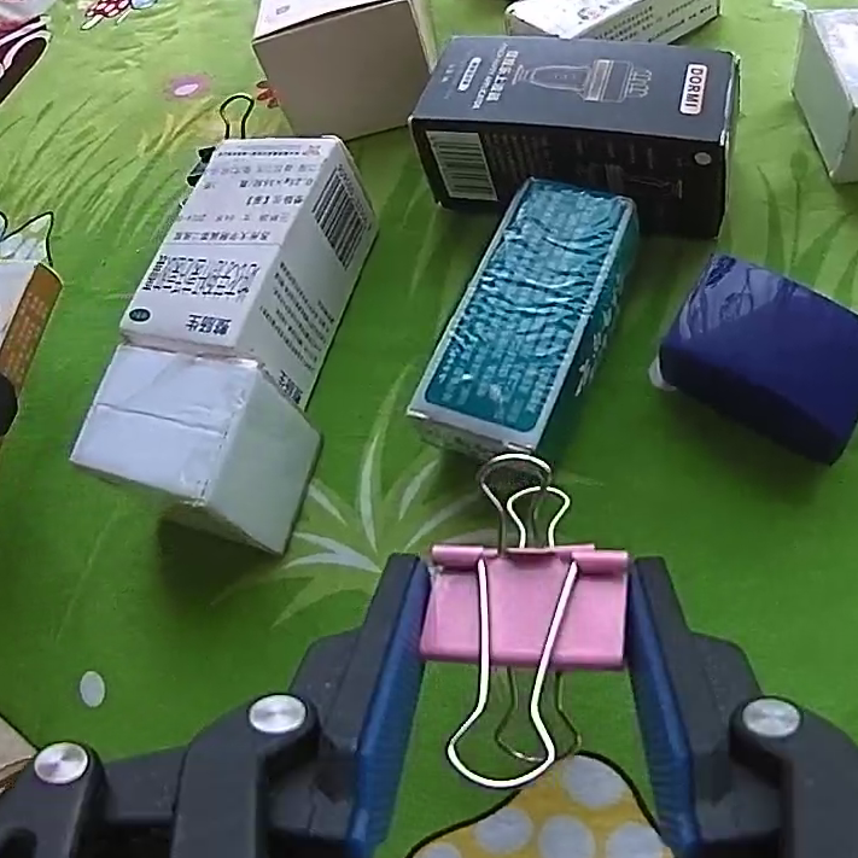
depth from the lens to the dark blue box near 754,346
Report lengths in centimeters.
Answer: Approximately 16 cm.
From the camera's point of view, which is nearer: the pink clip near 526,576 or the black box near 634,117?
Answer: The pink clip.
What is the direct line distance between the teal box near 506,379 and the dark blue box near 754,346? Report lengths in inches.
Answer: Approximately 2 in.
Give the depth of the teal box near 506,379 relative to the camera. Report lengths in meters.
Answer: Approximately 0.16 m.
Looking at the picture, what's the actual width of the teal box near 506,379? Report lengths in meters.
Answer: Approximately 0.04 m.
